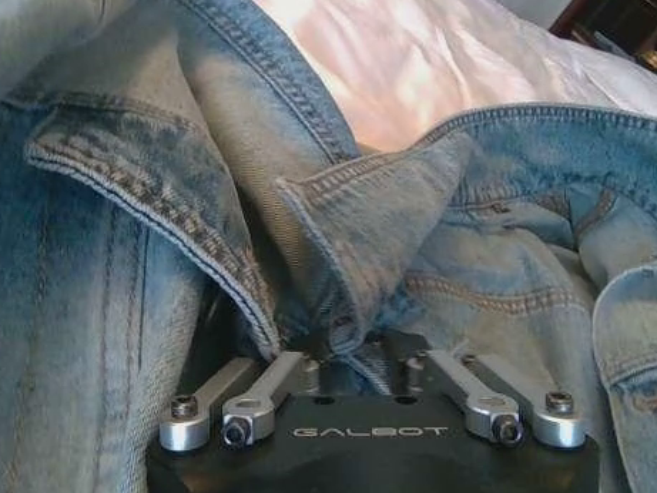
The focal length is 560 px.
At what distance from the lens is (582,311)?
0.343m

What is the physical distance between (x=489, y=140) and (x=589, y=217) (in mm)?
100

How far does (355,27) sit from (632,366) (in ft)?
1.213

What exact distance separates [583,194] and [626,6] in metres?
3.524

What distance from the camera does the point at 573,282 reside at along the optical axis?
373 mm

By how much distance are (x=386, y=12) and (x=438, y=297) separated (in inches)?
18.52

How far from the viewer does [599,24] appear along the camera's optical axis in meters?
3.324

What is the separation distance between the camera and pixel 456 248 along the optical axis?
357 mm

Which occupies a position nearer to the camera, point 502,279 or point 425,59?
point 502,279

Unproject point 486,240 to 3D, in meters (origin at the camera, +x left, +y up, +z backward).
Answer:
(-0.106, 0.005, -0.378)

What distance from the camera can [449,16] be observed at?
0.896 metres

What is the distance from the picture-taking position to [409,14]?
0.686 m

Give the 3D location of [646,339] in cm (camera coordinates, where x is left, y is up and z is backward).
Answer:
(-17.7, -5.2, -31.5)

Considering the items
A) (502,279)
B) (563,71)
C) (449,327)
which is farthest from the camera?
(563,71)

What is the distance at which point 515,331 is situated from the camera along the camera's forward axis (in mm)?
331

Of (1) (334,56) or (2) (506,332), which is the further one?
(1) (334,56)

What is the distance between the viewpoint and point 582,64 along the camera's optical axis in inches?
54.32
